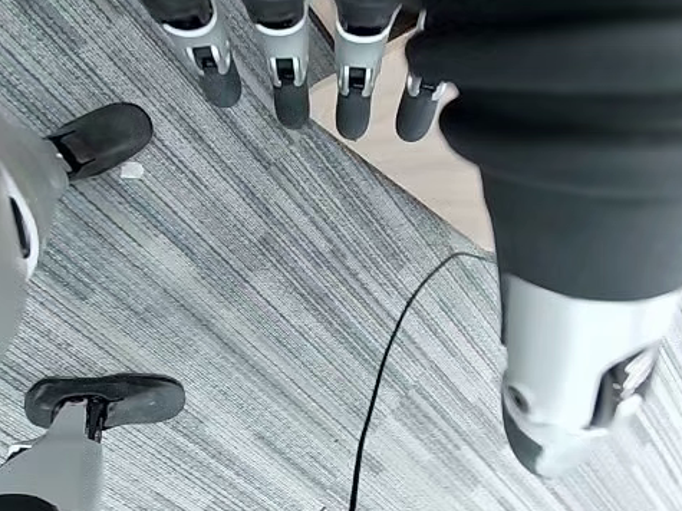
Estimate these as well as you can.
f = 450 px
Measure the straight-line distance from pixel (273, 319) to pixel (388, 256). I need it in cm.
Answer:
22.5 cm
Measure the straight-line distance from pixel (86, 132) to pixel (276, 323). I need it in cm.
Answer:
37.5 cm
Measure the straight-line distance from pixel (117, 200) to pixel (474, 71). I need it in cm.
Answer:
62.3 cm
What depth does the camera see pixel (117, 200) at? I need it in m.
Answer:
0.596 m
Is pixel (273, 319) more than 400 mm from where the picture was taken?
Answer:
yes
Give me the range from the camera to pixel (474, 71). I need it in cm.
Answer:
6.4 cm
